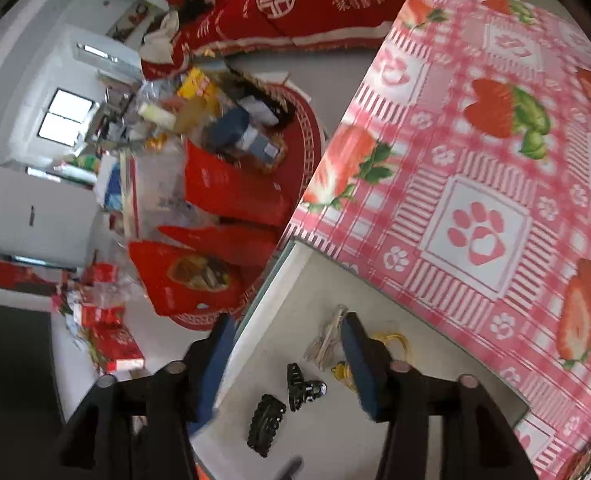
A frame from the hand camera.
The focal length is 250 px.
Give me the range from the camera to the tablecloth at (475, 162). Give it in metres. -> about 0.147 m
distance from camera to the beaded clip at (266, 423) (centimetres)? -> about 18.0 cm
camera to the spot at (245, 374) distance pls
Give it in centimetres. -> about 21.5 cm
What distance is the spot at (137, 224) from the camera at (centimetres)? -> about 57.8 cm
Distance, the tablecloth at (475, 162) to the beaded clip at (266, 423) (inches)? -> about 11.1 in
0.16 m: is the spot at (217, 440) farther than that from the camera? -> yep
